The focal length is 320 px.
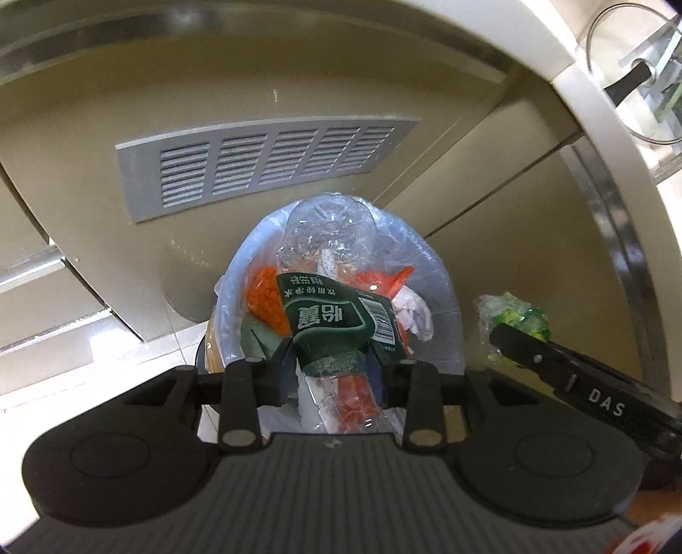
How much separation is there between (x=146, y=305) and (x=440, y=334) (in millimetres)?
363

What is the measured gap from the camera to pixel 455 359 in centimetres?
29.5

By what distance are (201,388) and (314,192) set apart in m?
0.24

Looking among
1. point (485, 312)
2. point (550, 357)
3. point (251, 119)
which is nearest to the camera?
point (550, 357)

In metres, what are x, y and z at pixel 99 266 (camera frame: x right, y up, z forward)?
(-0.196, 0.003, 0.216)

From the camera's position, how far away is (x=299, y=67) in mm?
138

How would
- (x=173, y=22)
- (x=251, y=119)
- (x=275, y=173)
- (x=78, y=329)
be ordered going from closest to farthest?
(x=173, y=22) < (x=251, y=119) < (x=275, y=173) < (x=78, y=329)

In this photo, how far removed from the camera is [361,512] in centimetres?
4.1

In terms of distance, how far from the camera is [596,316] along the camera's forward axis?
233mm

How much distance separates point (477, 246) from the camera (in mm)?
347

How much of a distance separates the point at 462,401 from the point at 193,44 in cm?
16.4

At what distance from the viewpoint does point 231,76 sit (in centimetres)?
12.3

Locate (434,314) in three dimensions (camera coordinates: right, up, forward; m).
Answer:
(0.112, -0.049, 0.336)

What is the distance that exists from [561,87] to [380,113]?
0.17 m

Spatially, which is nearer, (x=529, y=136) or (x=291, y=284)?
(x=291, y=284)

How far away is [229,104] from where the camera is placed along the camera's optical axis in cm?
14.1

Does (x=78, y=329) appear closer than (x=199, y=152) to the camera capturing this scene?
No

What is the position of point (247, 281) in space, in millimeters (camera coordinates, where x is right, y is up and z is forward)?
(-71, -9, 258)

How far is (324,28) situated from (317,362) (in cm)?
15.7

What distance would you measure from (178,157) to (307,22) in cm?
10.3

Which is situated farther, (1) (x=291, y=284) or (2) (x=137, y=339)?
(2) (x=137, y=339)

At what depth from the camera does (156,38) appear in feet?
0.27

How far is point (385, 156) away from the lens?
28.8cm
